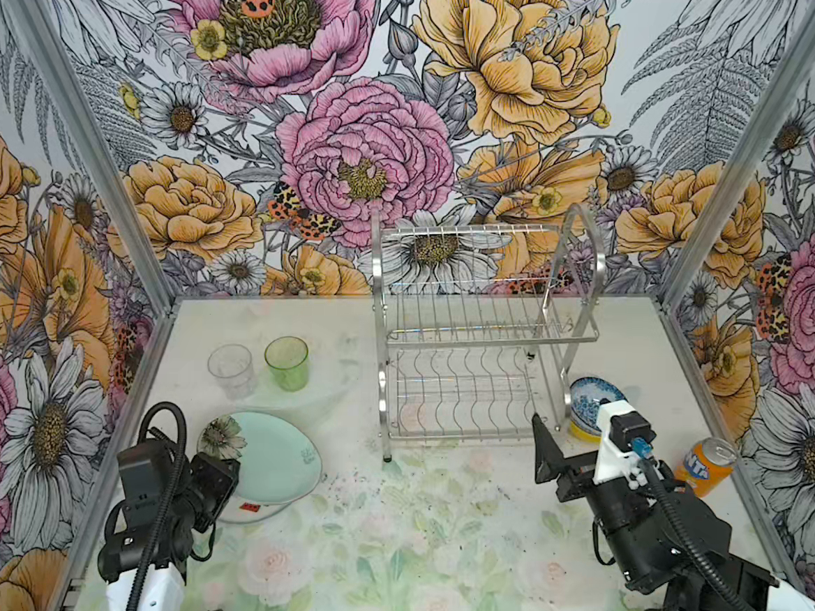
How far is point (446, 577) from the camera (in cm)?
84.5
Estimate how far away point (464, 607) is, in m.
0.821
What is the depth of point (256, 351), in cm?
103.0
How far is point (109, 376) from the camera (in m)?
1.051
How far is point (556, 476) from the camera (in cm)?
61.0
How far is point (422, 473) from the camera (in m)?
0.962
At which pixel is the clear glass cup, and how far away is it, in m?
(236, 374), 1.001 m
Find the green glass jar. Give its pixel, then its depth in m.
(283, 358), 1.036 m
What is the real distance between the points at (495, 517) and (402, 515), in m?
0.161
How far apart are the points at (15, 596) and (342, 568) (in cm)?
48.5
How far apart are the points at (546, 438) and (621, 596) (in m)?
0.393
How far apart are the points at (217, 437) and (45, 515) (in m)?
0.303
